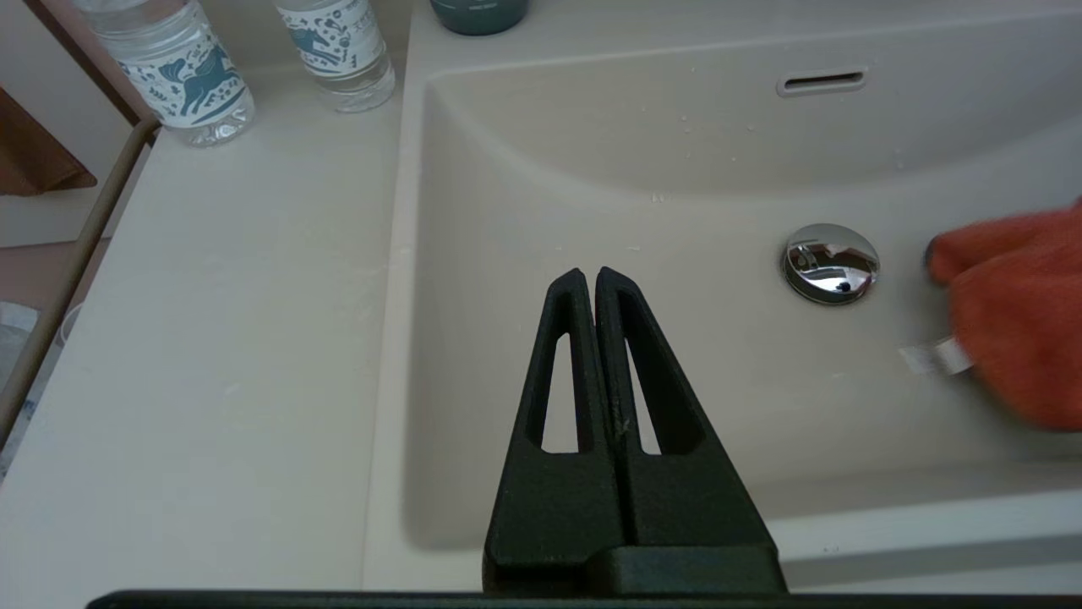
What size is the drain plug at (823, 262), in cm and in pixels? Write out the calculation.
Actual size ~ 6.7 cm
Edges: (784, 249), (874, 279)
Apparent size = sqrt((874 - 784)**2 + (279 - 249)**2) = 95 px
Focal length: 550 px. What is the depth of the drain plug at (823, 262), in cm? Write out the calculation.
Depth = focal length * actual size / apparent size = 550 * 6.7 / 95 = 38.8 cm
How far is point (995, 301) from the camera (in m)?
0.32
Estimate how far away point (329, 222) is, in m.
0.39
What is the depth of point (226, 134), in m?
0.44
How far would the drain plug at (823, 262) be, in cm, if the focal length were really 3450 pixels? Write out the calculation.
Depth = focal length * actual size / apparent size = 3450 * 6.7 / 95 = 243.3 cm
